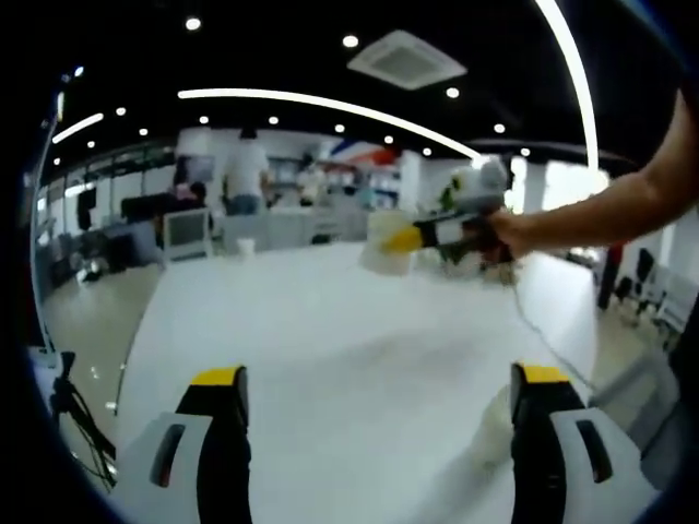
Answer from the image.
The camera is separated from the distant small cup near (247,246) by 804 mm.
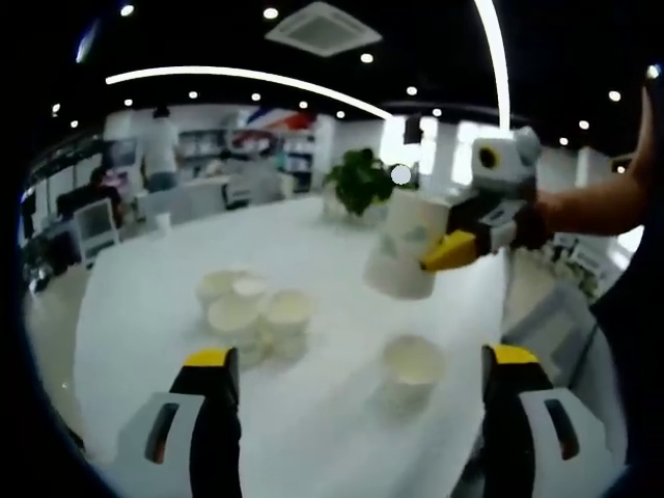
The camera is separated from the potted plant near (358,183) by 780 mm.
